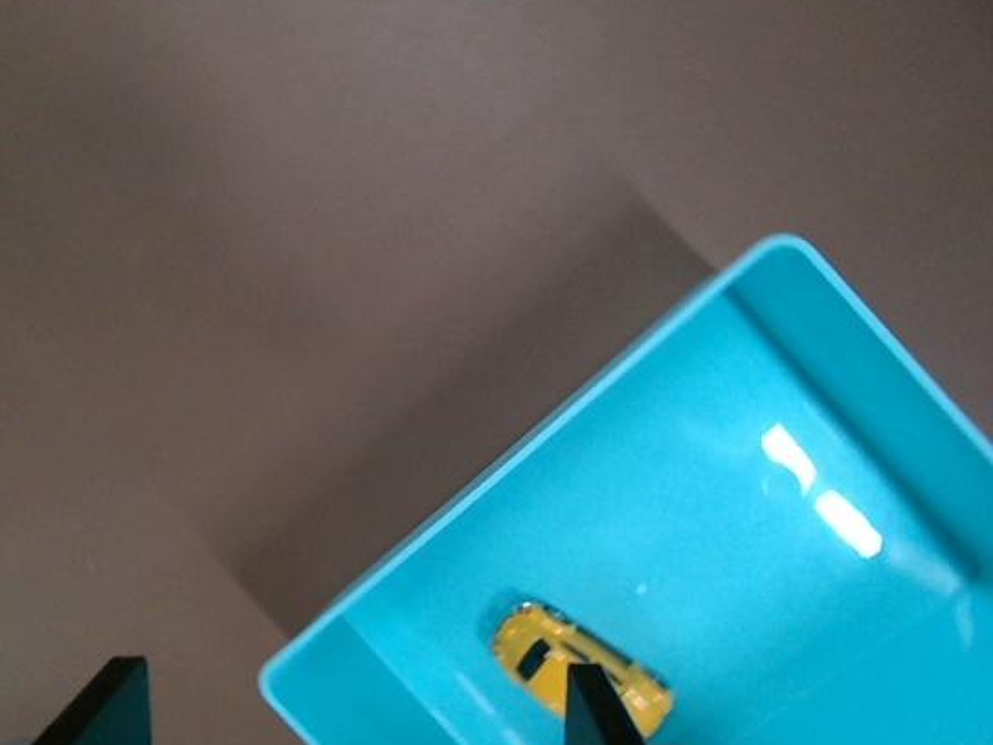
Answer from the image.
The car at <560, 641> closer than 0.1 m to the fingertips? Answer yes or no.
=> No
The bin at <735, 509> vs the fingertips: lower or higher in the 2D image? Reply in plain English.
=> In the 2D image, the bin at <735, 509> appears higher than the fingertips.
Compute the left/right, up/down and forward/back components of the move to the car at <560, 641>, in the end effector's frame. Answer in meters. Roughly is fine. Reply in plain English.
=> Move 0.10 m to the right, 0.09 m down and 0.22 m forward.
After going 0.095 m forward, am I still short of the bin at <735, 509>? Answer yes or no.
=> Yes
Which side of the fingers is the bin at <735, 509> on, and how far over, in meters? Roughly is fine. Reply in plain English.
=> Roughly 0.20 m to the right.
